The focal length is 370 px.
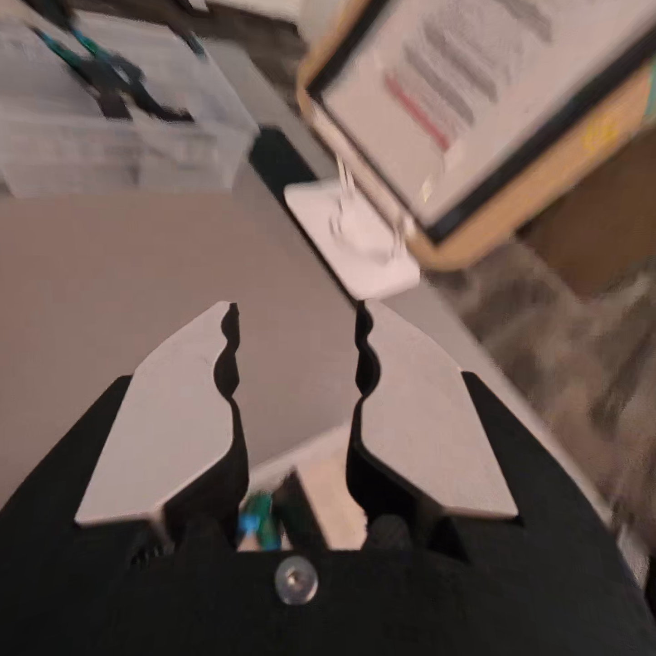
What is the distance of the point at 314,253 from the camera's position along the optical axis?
0.543m

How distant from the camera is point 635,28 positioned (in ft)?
1.029

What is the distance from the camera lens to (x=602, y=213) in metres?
2.279

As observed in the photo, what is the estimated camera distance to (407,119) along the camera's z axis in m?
0.419

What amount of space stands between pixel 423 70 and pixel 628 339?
288.8 cm

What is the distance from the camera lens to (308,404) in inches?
15.99

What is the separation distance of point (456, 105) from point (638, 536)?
0.517 meters

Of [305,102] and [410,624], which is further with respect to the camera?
[305,102]

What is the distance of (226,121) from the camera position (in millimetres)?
501

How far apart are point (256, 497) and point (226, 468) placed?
22.2cm

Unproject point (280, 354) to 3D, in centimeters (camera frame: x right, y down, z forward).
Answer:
(-5.9, 3.1, 42.3)

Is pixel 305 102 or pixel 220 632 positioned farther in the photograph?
pixel 305 102

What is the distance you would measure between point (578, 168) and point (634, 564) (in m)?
0.412

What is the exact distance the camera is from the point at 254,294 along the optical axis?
45.2cm

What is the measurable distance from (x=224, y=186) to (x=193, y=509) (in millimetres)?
535

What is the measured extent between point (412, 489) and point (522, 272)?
270.2 cm

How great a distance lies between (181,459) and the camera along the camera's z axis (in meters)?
0.069

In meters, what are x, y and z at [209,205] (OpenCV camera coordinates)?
(-0.169, -0.171, 0.498)

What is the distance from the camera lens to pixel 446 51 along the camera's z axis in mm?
392

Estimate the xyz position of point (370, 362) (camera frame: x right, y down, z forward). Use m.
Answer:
(0.010, 0.009, 0.099)
